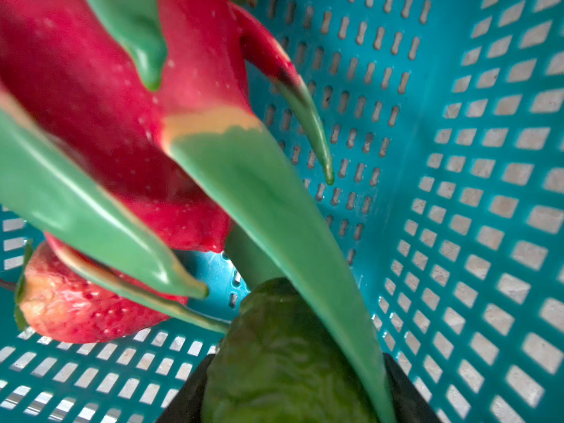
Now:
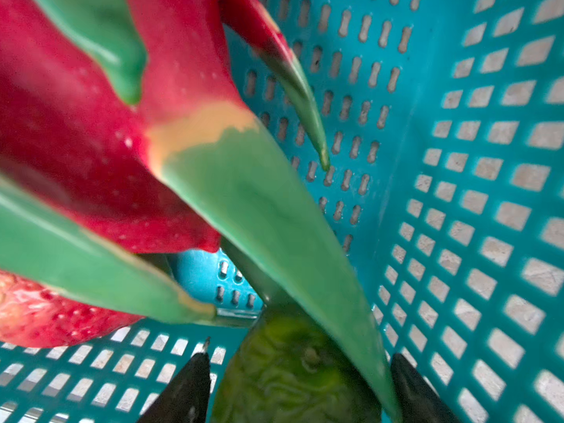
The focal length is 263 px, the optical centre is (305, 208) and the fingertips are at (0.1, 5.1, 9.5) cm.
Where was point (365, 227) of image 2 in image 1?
[368, 241]
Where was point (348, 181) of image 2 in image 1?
[352, 201]
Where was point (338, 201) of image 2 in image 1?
[343, 219]
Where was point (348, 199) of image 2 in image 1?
[352, 218]
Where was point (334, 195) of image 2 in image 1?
[340, 213]
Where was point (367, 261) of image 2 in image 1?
[368, 273]
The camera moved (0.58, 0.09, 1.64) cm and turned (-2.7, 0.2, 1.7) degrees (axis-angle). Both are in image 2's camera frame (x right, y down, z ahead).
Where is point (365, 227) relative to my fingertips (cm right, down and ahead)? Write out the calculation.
In image 1: (368, 241)
Lens distortion: small
Corrected for the turn = (368, 241) rotated by (2.7, -0.2, -1.7) degrees = (368, 227)
Parallax in x = 368 - 365 = 3 px, too small to triangulate
Depth: about 15.8 cm
Right of the camera = (x - centre x) * depth / focal length = (365 - 305) * 15.8 / 263 = 3.6 cm
Down from the camera = (y - centre y) * depth / focal length = (227 - 208) * 15.8 / 263 = 1.1 cm
Offset = (right, down, depth) - fingertips = (3.6, 1.1, 15.8) - (0.1, 5.1, 9.5) = (3.5, -4.0, 6.3) cm
Between the fingers? no
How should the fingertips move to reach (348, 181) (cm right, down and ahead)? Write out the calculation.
In image 1: (352, 201)
Lens distortion: small
Corrected for the turn = (352, 201) rotated by (2.7, -0.2, -1.7) degrees = (351, 187)
Parallax in y = 187 - 181 = 6 px, too small to triangulate
Depth: about 15.0 cm
Right of the camera = (x - centre x) * depth / focal length = (348 - 305) * 15.0 / 263 = 2.5 cm
Down from the camera = (y - centre y) * depth / focal length = (181 - 208) * 15.0 / 263 = -1.5 cm
Offset = (right, down, depth) - fingertips = (2.5, -1.5, 15.0) - (0.1, 5.1, 9.5) = (2.4, -6.6, 5.5) cm
Between the fingers? no
